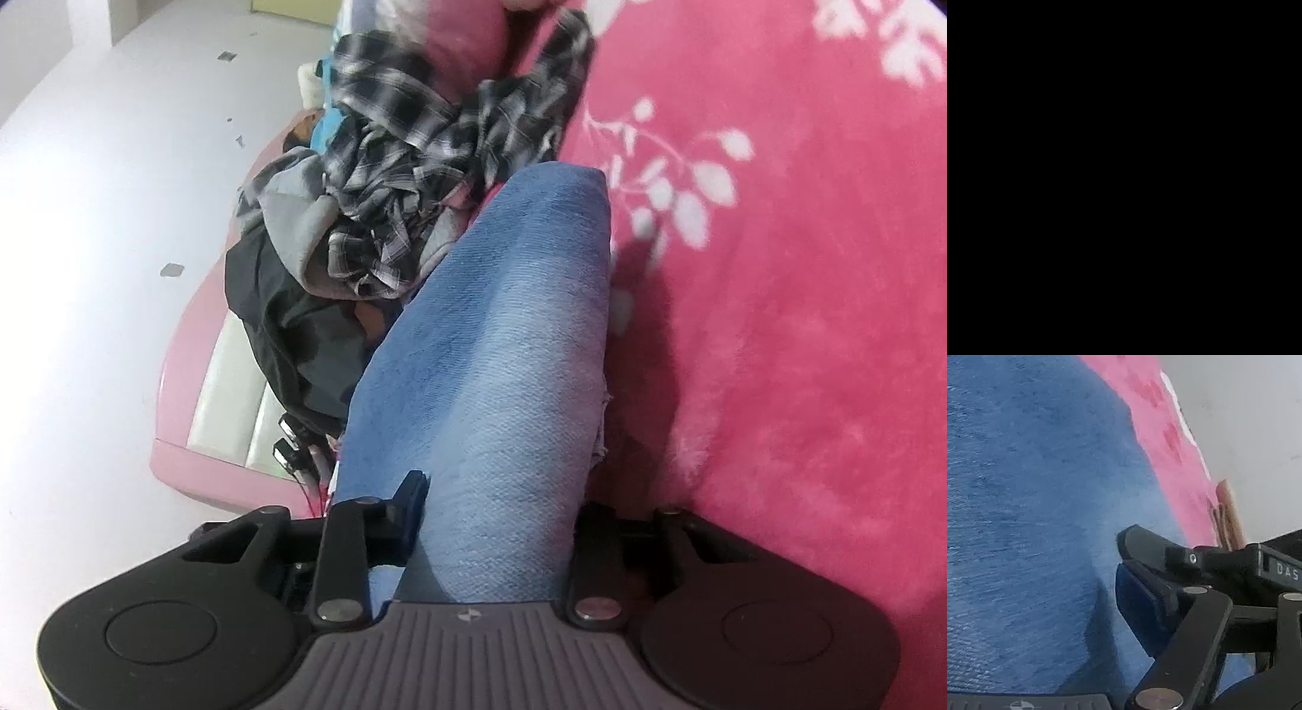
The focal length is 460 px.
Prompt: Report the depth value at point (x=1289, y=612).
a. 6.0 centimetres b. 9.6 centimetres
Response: b. 9.6 centimetres

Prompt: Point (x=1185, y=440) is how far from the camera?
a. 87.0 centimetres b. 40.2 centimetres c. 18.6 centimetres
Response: a. 87.0 centimetres

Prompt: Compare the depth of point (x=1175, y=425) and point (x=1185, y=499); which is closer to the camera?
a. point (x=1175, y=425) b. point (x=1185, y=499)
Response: b. point (x=1185, y=499)

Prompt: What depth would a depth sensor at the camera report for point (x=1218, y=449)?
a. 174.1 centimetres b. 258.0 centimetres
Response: a. 174.1 centimetres

